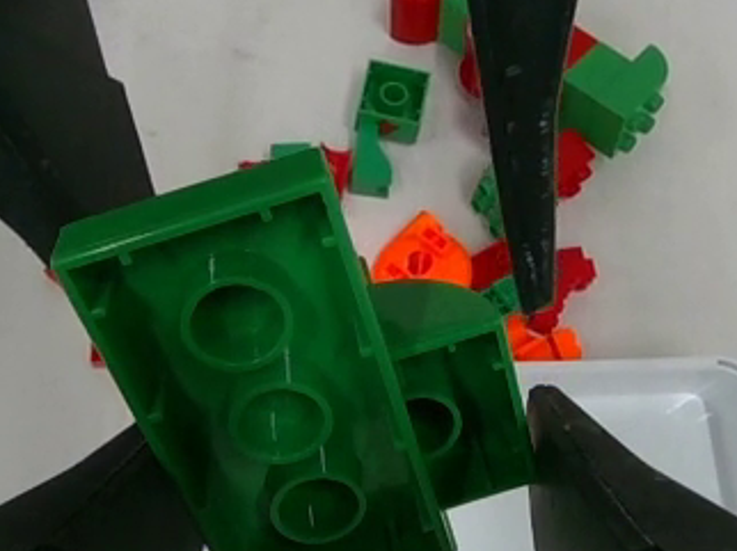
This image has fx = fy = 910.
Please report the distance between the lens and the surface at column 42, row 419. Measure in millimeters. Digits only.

388

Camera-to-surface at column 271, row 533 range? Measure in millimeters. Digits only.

134

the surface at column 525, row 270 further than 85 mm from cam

yep

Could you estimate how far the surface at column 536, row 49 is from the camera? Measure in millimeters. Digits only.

120

